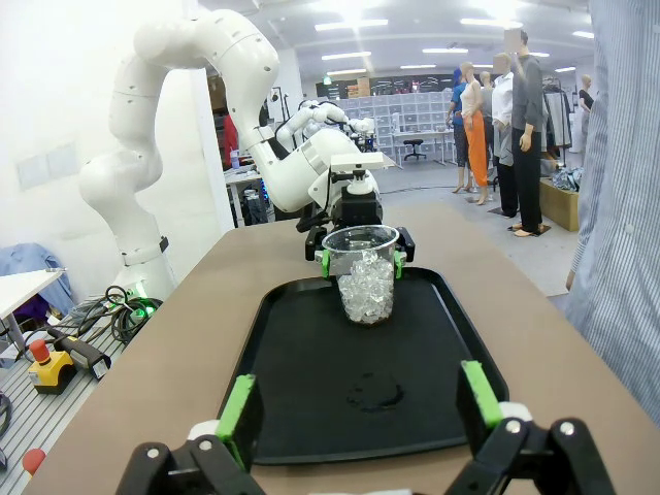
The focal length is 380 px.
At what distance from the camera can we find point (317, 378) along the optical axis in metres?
0.362

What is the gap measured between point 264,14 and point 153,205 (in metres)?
3.548

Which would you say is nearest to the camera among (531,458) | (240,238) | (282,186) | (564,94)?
(531,458)

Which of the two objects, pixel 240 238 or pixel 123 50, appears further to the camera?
pixel 123 50

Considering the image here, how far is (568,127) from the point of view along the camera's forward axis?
3363 millimetres

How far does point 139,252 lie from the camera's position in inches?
31.22

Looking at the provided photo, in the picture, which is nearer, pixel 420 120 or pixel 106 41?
pixel 106 41

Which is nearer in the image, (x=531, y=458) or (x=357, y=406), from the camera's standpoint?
(x=531, y=458)

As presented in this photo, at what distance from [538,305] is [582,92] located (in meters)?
5.133

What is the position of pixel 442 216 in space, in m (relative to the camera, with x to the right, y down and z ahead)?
(0.267, -0.097, 0.812)

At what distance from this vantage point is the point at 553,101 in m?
3.256

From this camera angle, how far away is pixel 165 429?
0.317m

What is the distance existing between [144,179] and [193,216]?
1.146 meters

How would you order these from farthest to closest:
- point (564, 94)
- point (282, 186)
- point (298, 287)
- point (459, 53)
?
point (459, 53) → point (564, 94) → point (282, 186) → point (298, 287)

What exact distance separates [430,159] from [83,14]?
520.3 cm

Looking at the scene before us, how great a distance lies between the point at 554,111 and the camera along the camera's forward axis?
329.9cm

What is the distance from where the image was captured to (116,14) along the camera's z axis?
150.0cm

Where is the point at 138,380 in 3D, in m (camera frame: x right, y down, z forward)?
(-0.221, 0.144, 0.397)

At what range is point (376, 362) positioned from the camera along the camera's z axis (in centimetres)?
37.1

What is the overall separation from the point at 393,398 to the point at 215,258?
571 mm

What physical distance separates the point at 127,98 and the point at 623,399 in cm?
92.7

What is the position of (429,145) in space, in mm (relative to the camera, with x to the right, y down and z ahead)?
(1668, -1789, 5594)

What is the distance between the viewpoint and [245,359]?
1.322 ft
